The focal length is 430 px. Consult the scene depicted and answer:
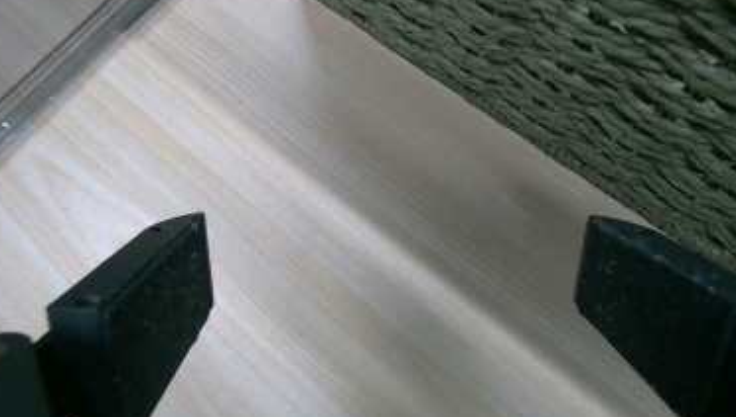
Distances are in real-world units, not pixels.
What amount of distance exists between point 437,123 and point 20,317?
0.172 m

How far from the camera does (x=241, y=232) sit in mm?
158

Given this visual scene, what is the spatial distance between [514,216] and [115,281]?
0.421ft

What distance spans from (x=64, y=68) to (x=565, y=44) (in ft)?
0.634

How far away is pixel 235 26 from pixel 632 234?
0.546 ft

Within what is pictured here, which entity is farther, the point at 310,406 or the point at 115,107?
the point at 115,107

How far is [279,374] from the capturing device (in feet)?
0.477

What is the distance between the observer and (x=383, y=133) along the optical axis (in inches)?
6.49

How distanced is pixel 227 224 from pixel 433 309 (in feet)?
0.265

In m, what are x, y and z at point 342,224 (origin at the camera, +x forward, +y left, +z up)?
(0.157, 0.009, -0.006)

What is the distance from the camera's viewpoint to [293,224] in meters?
0.158

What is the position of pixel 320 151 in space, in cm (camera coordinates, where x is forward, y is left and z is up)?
(16.5, 1.8, 2.2)

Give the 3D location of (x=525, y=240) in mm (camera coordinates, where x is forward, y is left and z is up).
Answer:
(152, -55, -11)

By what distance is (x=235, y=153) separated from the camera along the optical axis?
16.6 cm

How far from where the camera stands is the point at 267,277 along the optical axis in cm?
15.4

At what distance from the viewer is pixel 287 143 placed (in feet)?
0.545

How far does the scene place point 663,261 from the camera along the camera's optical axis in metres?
0.074

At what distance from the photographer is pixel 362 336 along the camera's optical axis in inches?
5.79

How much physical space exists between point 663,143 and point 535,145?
0.046 meters

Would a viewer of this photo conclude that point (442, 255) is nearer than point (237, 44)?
Yes

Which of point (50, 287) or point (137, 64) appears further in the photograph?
point (137, 64)
